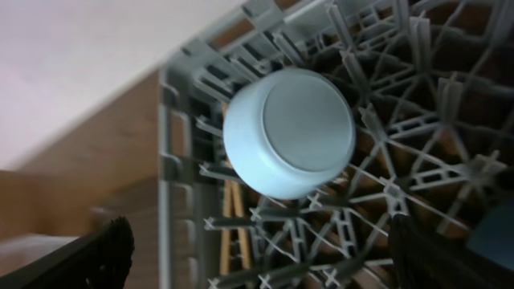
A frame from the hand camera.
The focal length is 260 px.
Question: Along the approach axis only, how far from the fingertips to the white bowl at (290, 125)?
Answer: 11.7 cm

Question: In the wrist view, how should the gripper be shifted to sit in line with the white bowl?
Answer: right by 2.7 cm and up by 0.0 cm

